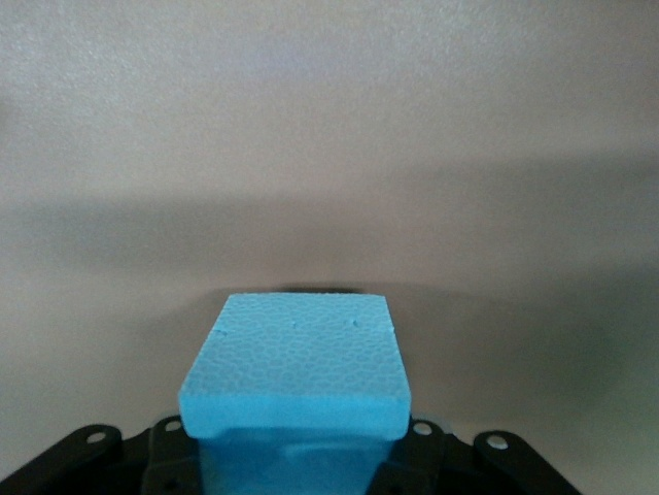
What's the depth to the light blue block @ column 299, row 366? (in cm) 10.9
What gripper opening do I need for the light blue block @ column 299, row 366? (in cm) 5.8
